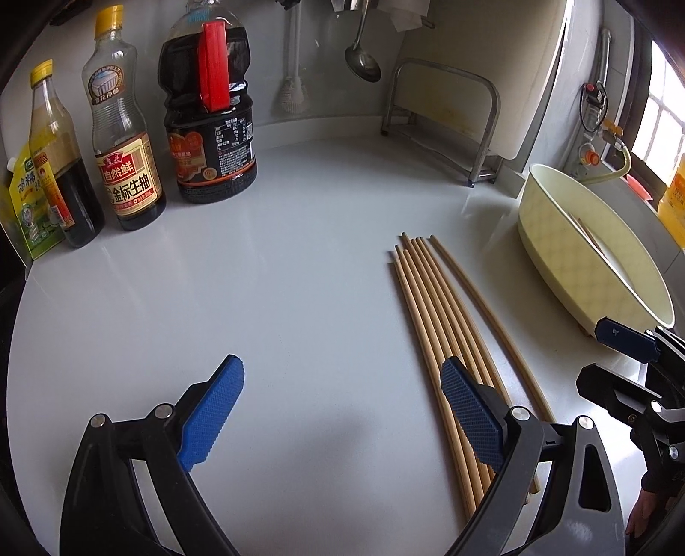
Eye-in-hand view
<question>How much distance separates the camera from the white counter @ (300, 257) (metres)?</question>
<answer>That's 0.214 m.</answer>
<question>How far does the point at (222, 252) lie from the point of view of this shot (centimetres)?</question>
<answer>The point at (222, 252) sits about 21.0 cm away.</answer>
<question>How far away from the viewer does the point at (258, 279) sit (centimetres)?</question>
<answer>It's roughly 19.5 cm from the lens.</answer>
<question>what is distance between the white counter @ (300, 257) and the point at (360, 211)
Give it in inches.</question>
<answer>~3.6 in</answer>
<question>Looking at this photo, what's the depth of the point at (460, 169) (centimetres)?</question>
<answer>It's about 34.1 cm away.</answer>
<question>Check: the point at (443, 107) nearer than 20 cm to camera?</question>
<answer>no</answer>
